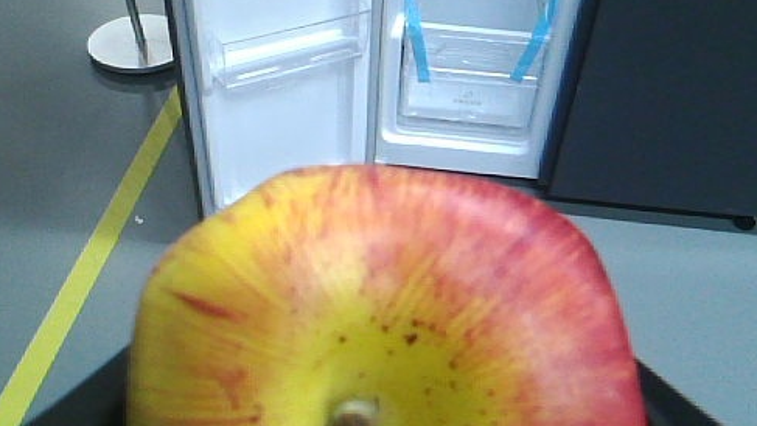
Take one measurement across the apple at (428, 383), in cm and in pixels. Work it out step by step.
True span ≈ 6.1 cm
Opposite edges: (129, 383), (638, 383)
Span in pixels = 638 - 129 = 509 px
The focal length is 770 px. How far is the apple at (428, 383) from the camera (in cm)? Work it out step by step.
Depth = focal length * true span / span in pixels = 770 * 6.1 / 509 = 9.2 cm
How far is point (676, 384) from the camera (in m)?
1.359
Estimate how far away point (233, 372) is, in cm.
8.8
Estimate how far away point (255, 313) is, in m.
0.090
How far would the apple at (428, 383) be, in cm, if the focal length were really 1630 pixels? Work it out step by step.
Depth = focal length * true span / span in pixels = 1630 * 6.1 / 509 = 19.5 cm
